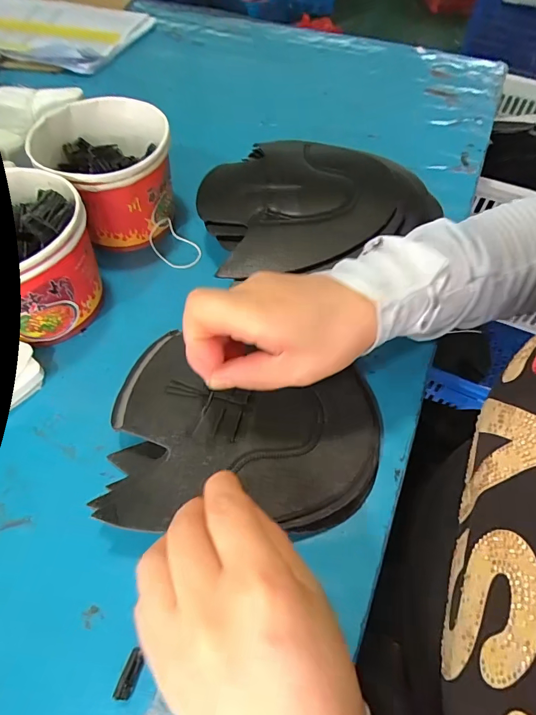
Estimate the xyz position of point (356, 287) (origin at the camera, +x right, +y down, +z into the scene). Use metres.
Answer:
(0.050, -0.040, 0.238)

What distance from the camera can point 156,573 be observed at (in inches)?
7.23

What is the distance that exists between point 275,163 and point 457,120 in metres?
0.296

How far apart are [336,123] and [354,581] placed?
2.103ft

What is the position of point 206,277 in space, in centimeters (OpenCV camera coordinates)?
(-5.7, -7.4, 38.5)

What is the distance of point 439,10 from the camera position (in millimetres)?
2158

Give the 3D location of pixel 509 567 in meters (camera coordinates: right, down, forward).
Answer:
(0.096, 0.084, 0.167)

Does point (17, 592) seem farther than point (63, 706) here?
Yes

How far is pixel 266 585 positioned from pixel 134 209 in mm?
320

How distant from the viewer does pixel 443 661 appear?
0.179 meters

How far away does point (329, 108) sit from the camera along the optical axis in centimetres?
63.5

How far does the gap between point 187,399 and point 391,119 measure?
0.477m

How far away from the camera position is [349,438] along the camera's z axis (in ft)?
0.919

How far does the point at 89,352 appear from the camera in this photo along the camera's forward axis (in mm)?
347

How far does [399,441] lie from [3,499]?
273 mm

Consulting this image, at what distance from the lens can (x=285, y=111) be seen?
2.147ft

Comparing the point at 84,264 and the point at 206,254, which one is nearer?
the point at 84,264

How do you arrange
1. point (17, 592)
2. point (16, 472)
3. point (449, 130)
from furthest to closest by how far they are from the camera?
point (449, 130)
point (16, 472)
point (17, 592)

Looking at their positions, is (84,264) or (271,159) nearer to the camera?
(84,264)

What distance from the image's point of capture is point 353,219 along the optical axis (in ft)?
1.199

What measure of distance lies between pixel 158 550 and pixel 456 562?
14.1 cm

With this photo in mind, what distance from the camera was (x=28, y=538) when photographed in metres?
0.262

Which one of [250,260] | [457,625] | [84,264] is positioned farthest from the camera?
[250,260]
